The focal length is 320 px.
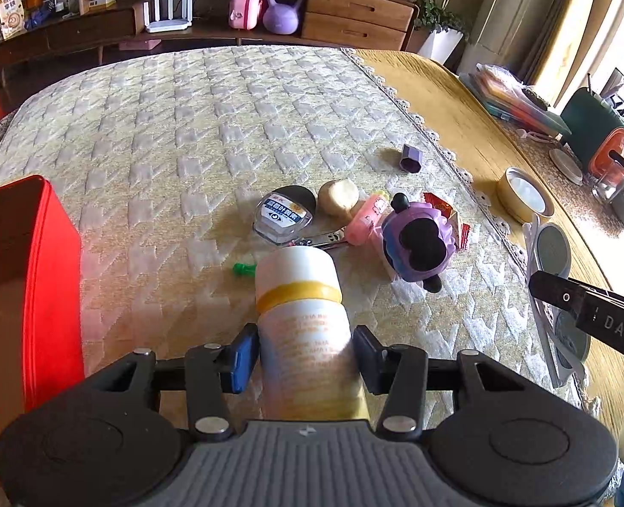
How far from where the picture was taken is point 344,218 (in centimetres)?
23.7

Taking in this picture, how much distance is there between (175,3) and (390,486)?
1.901m

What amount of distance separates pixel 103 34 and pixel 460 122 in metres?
1.731

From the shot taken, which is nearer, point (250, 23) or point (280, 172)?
point (280, 172)

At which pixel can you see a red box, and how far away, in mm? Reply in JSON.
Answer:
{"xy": [49, 294], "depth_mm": 129}

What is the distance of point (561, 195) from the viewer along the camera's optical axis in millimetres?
367

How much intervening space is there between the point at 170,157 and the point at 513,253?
0.331 m

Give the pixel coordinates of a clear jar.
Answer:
(284,217)

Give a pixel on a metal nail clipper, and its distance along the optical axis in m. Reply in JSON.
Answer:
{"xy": [320, 238], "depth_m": 0.226}

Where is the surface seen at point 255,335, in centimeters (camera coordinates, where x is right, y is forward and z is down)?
(-2.4, 13.2, 3.5)

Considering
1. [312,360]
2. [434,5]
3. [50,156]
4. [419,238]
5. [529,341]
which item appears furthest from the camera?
[434,5]

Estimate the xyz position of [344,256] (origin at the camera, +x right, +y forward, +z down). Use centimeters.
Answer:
(2.3, 22.9, 0.2)

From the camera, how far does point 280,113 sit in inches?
12.56

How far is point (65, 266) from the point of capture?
0.158 metres

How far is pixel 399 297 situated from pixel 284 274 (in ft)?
0.353

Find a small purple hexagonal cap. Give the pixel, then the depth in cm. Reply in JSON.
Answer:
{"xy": [411, 157], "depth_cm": 28.7}

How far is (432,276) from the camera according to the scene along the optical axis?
0.641 ft

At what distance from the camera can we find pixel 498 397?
6.1cm

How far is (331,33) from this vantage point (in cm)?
127.2

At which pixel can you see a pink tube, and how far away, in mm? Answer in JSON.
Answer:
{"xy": [367, 219], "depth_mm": 223}

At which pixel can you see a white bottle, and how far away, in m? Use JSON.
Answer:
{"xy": [305, 320], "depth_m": 0.130}

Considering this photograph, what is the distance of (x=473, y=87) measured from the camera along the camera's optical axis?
1.559 feet

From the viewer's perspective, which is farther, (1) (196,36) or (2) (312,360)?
(1) (196,36)
